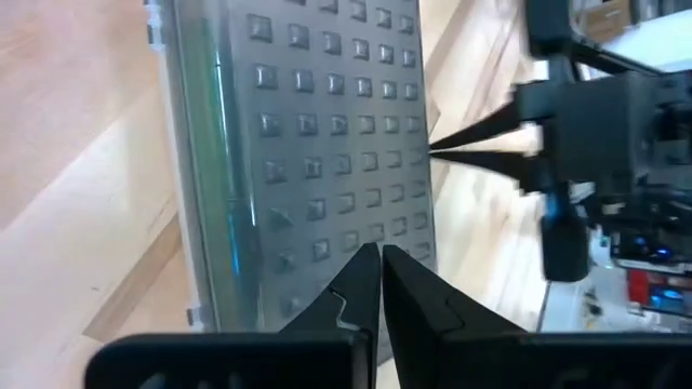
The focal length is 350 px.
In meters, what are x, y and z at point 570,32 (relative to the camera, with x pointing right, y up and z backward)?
(0.135, 0.101, -0.211)

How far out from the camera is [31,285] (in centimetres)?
12.6

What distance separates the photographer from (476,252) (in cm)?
36.9

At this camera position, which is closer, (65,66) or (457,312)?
(457,312)

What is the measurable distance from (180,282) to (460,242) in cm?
26.4

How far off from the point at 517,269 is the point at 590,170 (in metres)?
0.311

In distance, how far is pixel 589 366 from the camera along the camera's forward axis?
0.036 m

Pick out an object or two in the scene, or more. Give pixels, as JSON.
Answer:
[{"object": "supply box", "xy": [314, 151]}]

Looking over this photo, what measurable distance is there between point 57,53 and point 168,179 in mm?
61

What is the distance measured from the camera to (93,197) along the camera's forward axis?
138 millimetres

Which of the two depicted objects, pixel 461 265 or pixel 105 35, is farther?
pixel 461 265

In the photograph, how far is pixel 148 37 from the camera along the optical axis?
153 millimetres

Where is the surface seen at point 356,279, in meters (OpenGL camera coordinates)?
(0.002, -0.018, -0.079)

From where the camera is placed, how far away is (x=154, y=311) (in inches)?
6.01

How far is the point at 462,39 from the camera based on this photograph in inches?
14.08

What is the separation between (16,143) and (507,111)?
253 mm

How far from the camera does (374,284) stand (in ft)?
0.252

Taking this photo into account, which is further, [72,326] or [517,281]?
[517,281]
